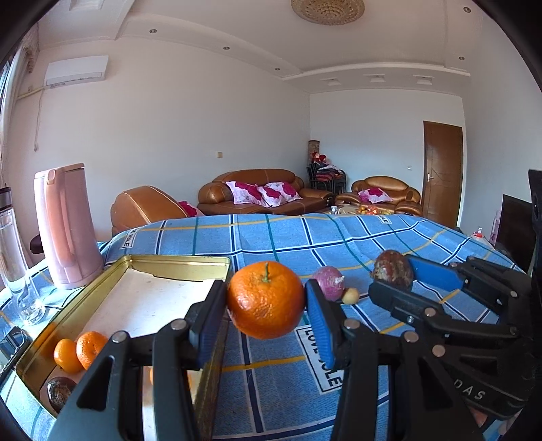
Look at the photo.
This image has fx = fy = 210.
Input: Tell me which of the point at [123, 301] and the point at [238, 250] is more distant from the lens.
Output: point at [238, 250]
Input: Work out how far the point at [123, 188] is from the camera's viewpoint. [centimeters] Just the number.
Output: 191
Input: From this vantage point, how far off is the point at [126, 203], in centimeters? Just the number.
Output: 121
